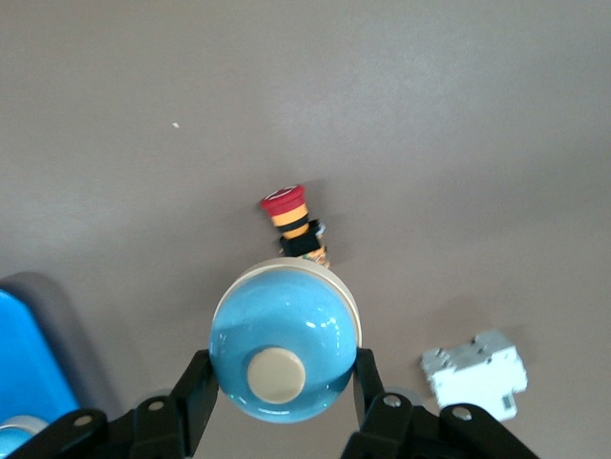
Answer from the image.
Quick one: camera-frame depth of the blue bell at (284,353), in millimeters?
123 millimeters
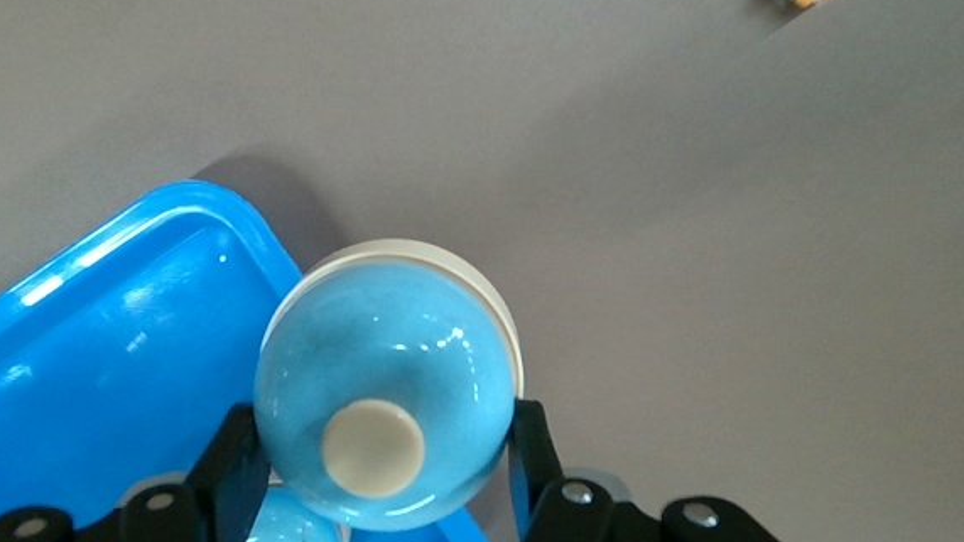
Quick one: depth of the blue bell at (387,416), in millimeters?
123 millimeters
